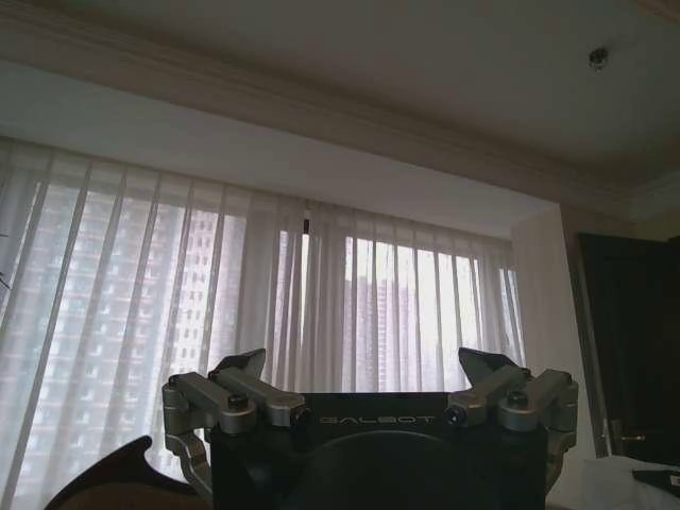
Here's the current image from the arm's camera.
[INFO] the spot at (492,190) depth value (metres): 2.38
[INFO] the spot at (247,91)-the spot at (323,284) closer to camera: spot at (247,91)
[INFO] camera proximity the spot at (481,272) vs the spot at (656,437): spot at (656,437)
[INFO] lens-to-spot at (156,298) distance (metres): 2.31
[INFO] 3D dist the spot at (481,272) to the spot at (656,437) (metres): 1.53
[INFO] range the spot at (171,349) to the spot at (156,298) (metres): 0.29
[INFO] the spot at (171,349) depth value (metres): 2.26
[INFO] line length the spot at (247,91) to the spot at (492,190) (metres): 1.43
